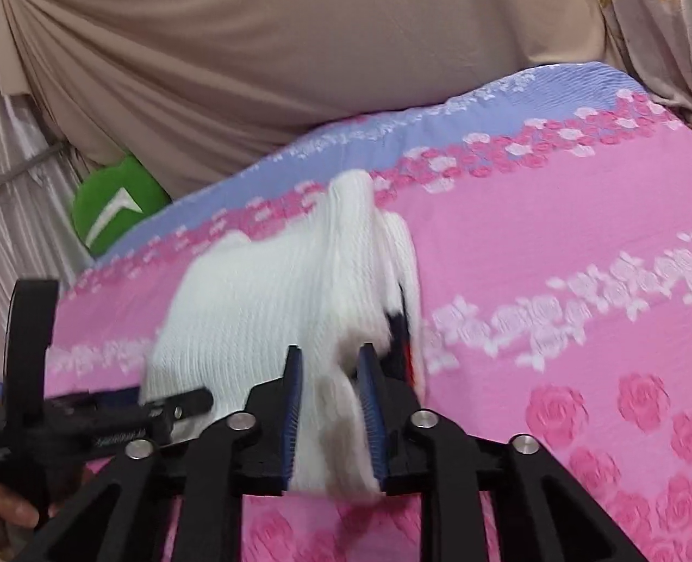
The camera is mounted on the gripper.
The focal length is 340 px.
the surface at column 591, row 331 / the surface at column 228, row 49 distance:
0.746 m
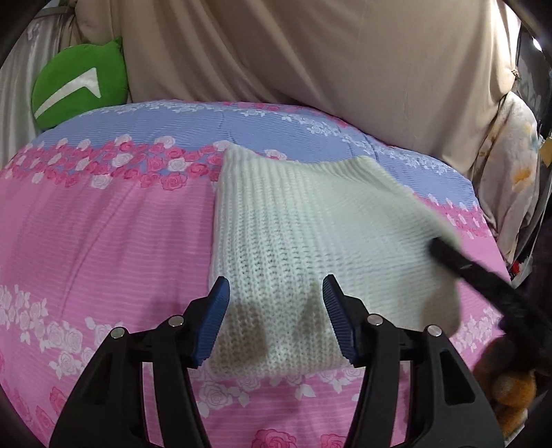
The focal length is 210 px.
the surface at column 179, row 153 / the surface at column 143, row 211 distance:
0.131 m
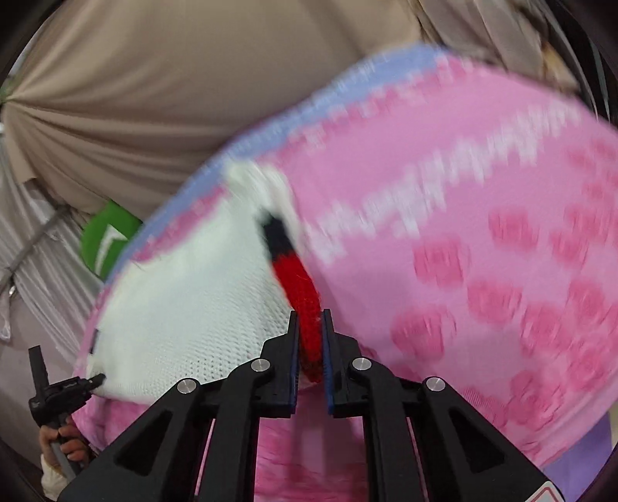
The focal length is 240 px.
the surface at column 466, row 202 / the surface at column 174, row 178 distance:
0.876 m
